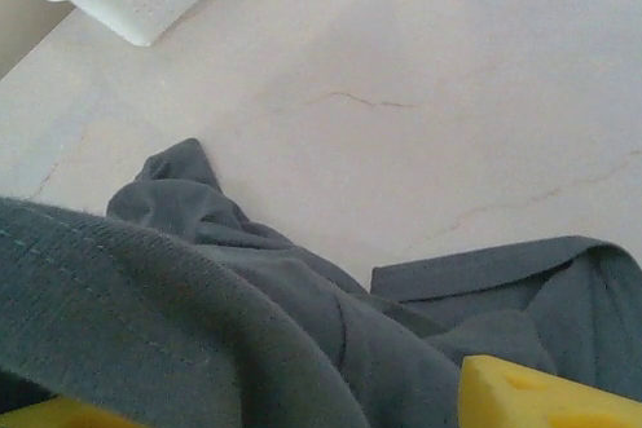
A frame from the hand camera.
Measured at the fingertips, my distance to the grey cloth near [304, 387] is 0.9 centimetres.
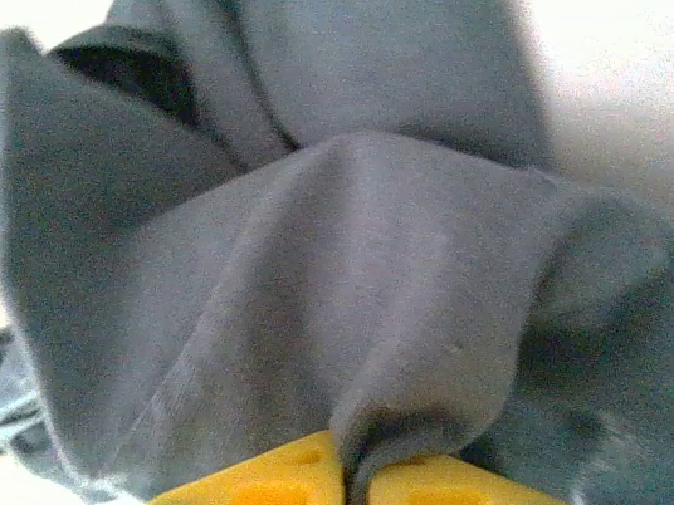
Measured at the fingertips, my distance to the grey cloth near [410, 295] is 3.5 centimetres.
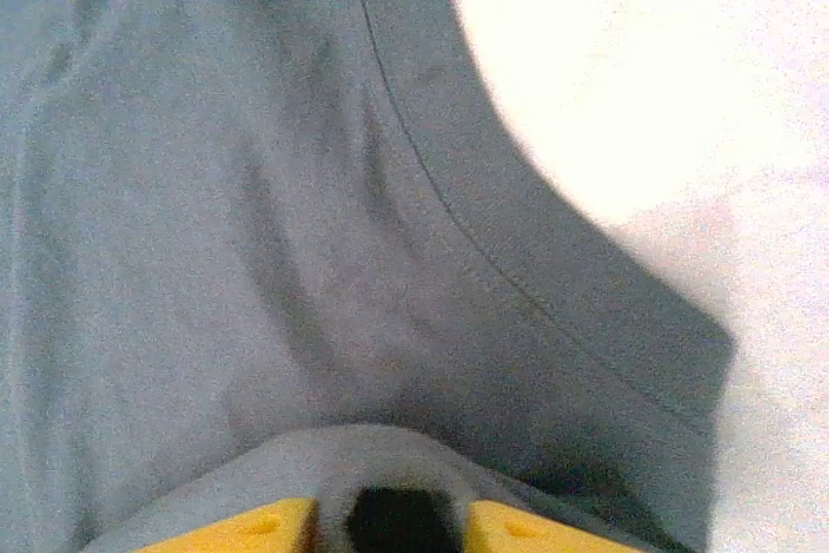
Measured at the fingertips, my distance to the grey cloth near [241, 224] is 13.2 centimetres.
